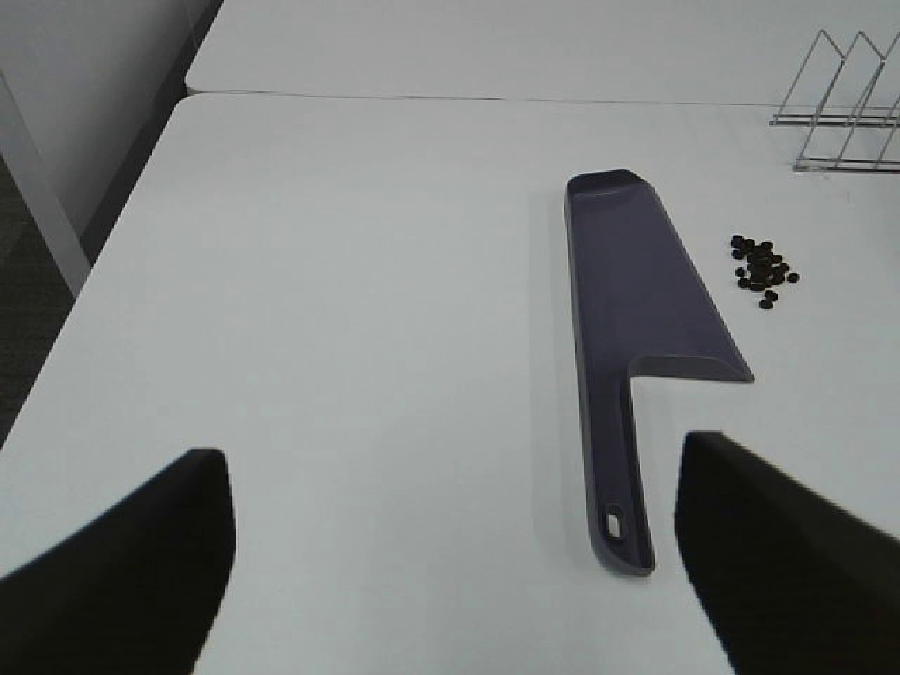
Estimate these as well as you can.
1. how far till the fingertips are even with the dustpan at pixel [643, 296]
(Unit: cm) A rough figure will do. Reply in plain English.
34 cm forward.
2. Tell me whether the beans at pixel [762, 269] is left or right of the end effector. Reply in plain English.
It's right for the beans at pixel [762, 269].
3. What's the approach-axis offset to the beans at pixel [762, 269] from the fingertips, in cm? A rough figure will do. Reply in plain English.
36 cm more.
4. The dustpan at pixel [643, 296] sideways from the fingers: how far, in cm? A rough figure will do. Reply in plain English.
It's 14 cm right.
